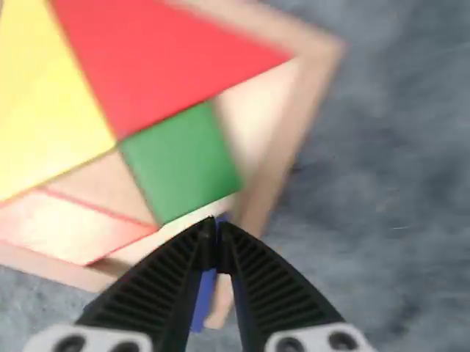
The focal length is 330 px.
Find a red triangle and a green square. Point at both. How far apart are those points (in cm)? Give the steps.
Red triangle: pixel (154, 59), depth ≈ 12.1 cm
Green square: pixel (178, 159), depth ≈ 12.7 cm
Difference in the image plane ≈ 3.7 cm
Depth difference = 12.7 - 12.1 = 0.6 cm
Straight-line distance = √(difference in the image plane² + depth difference²) = √(3.7² + 0.6²) = 3.7 cm
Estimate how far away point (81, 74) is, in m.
0.12
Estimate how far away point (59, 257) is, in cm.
13.5
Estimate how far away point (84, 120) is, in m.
0.12
